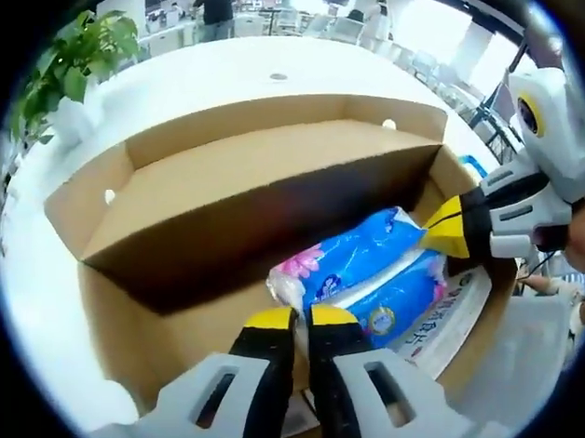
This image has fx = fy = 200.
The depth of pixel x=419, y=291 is 10.9 centimeters.
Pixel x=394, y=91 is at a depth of 40.1 centimeters.
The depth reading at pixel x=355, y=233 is 13.6 centimeters.
